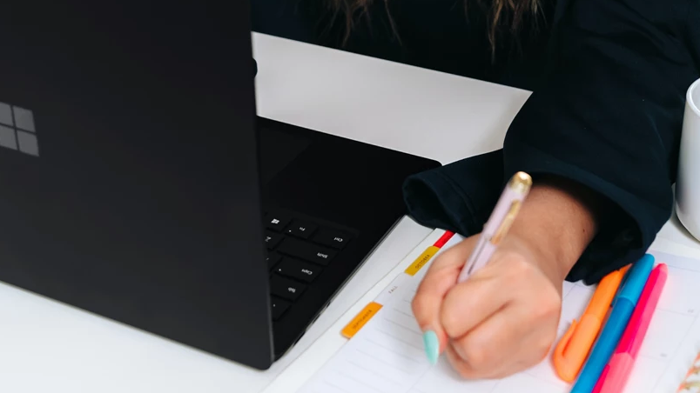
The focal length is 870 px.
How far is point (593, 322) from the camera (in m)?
0.54
